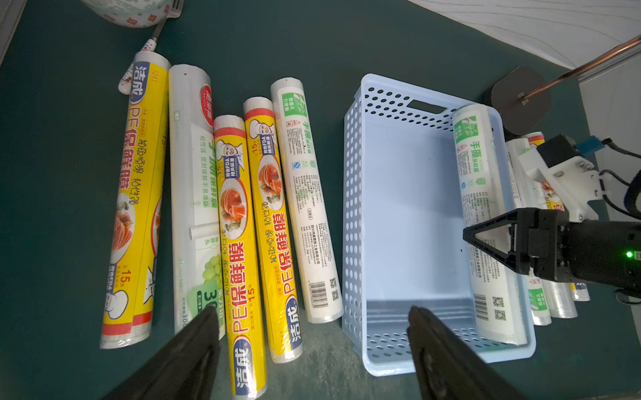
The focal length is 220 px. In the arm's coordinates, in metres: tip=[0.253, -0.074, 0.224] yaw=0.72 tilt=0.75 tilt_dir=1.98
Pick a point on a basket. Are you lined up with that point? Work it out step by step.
Basket: pixel (406, 264)
Where the gripper would land, going straight down: (275, 277)
Offset right in the image ≈ 0.202 m
Offset up in the image ≈ 0.009 m
Image right, in the arm's axes = (cos(yaw), sin(yaw)) = (cos(0.72), sin(0.72)) = (0.752, 0.659)
Image up, in the arm's axes = (-sin(yaw), cos(yaw)) = (-0.659, 0.752)
Move = offset right · image right + offset up · image up = 0.202 · (0.752, 0.659) + 0.009 · (-0.659, 0.752) = (0.146, 0.140) m
New position = tip + move = (0.253, -0.074) + (0.146, 0.140) = (0.399, 0.066) m
Length of the move = √(0.146² + 0.140²) = 0.202 m
Lined up (within 0.02 m)? 0.202 ≥ 0.02, so no
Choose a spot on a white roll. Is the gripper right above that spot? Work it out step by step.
White roll: pixel (303, 189)
Where the gripper would land, going straight down: (275, 277)
Offset right in the image ≈ 0.030 m
Offset up in the image ≈ 0.098 m
Image right, in the arm's axes = (cos(yaw), sin(yaw)) = (cos(0.72), sin(0.72)) = (0.752, 0.659)
Image up, in the arm's axes = (-sin(yaw), cos(yaw)) = (-0.659, 0.752)
Move = offset right · image right + offset up · image up = 0.030 · (0.752, 0.659) + 0.098 · (-0.659, 0.752) = (-0.042, 0.093) m
New position = tip + move = (0.253, -0.074) + (-0.042, 0.093) = (0.211, 0.019) m
Length of the move = √((-0.042)² + 0.093²) = 0.102 m
Lined up (within 0.02 m)? 0.102 ≥ 0.02, so no
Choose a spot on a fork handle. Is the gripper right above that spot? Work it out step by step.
Fork handle: pixel (150, 46)
Where the gripper would land, going straight down: (275, 277)
Offset right in the image ≈ -0.174 m
Offset up in the image ≈ 0.275 m
Image right, in the arm's axes = (cos(yaw), sin(yaw)) = (cos(0.72), sin(0.72)) = (0.752, 0.659)
Image up, in the arm's axes = (-sin(yaw), cos(yaw)) = (-0.659, 0.752)
Move = offset right · image right + offset up · image up = -0.174 · (0.752, 0.659) + 0.275 · (-0.659, 0.752) = (-0.312, 0.092) m
New position = tip + move = (0.253, -0.074) + (-0.312, 0.092) = (-0.059, 0.018) m
Length of the move = √((-0.312)² + 0.092²) = 0.325 m
Lined up (within 0.02 m)? 0.325 ≥ 0.02, so no
